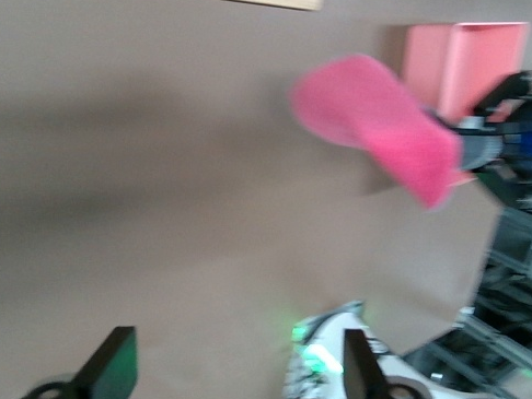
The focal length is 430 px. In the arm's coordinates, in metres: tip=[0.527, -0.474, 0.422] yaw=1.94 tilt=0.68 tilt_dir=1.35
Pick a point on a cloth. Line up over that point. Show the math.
Cloth: at (379, 128)
Where the gripper would land: (46, 106)
Offset right in the picture ≈ 0.226 m
Offset up in the picture ≈ 0.006 m (measured in the arm's xy plane; from this camera angle, the point appears below the landing spot)
Picture right, in the arm's axes = (cos(yaw), sin(yaw)) = (cos(1.94), sin(1.94)) = (-0.361, 0.933)
Picture up, in the arm's axes = (-sin(yaw), cos(yaw)) = (-0.933, -0.361)
Move = offset right × picture right + offset up × picture up = 0.226 × (-0.361, 0.933) + 0.006 × (-0.933, -0.361) = (-0.087, 0.209) m
New position = tip + move = (0.527, -0.474) + (-0.087, 0.209) = (0.440, -0.265) m
Distance to move = √((-0.087)² + 0.209²) = 0.226 m
Already lined up (within 0.02 m)? 0.226 ≥ 0.02, so no
